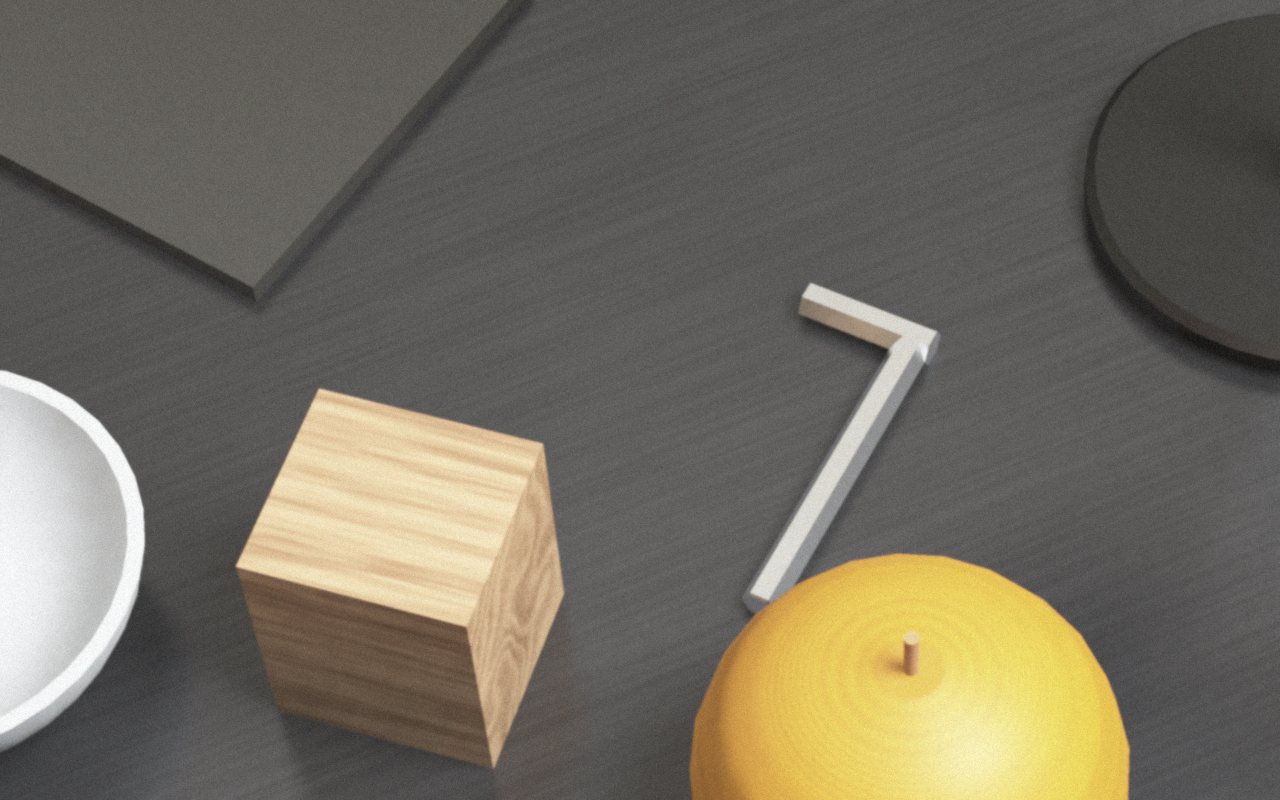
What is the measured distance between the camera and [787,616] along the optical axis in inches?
22.09

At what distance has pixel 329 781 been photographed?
618mm

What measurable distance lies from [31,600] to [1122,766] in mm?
215

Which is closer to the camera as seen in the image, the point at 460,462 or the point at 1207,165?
the point at 460,462

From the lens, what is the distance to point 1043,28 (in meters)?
0.714

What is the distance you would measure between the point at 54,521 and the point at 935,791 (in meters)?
0.197

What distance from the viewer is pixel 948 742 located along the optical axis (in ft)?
1.767

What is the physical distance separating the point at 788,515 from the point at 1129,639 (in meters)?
0.070

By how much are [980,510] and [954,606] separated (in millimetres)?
92

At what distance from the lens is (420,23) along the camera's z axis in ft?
2.354

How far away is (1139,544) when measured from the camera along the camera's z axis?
638mm

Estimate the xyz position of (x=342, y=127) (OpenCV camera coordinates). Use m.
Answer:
(-0.063, -0.057, 0.702)

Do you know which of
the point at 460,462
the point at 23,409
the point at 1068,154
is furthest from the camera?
the point at 1068,154

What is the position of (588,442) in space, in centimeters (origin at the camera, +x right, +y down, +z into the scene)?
(-1.0, 0.8, 65.8)

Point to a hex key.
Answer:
(852, 438)

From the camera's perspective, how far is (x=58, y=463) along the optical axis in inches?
25.25

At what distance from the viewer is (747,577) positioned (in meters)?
0.638

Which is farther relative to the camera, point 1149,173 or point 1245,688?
point 1149,173
